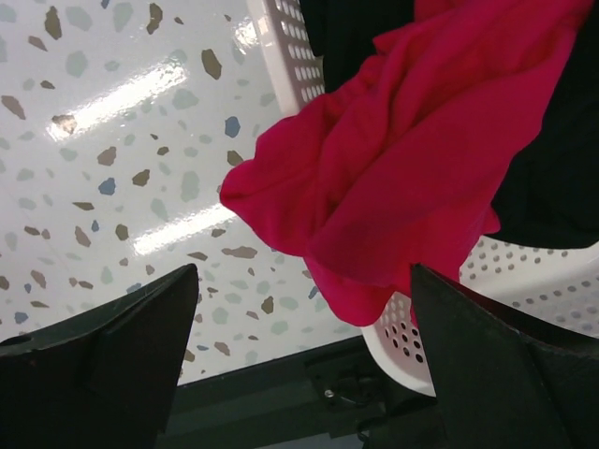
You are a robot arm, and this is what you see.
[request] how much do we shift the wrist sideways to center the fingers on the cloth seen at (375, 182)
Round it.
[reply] Right 3 cm
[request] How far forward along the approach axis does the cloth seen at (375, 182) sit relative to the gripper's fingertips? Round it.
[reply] 3 cm
